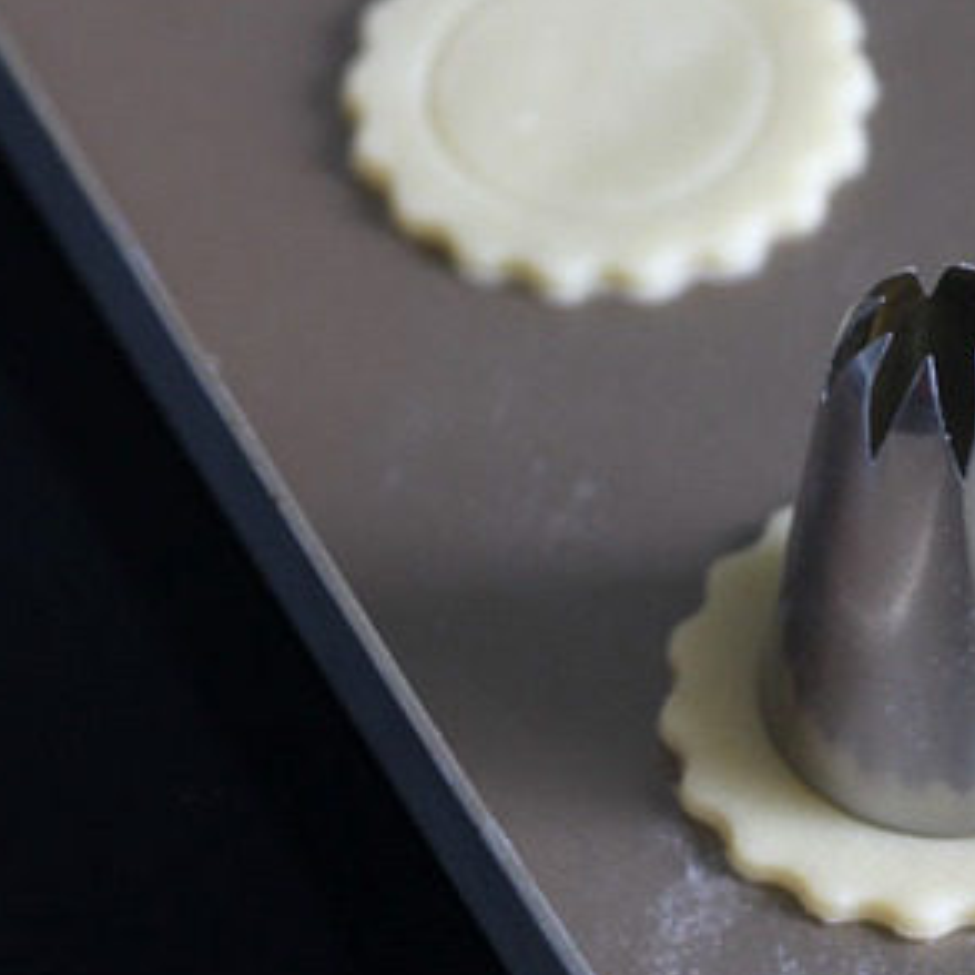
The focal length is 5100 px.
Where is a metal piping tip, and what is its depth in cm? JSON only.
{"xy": [950, 577], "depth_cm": 35.9}
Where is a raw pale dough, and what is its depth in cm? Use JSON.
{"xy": [946, 866], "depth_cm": 37.1}
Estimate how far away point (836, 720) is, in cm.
37.0
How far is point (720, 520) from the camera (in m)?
0.394
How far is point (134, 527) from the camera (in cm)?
40.3
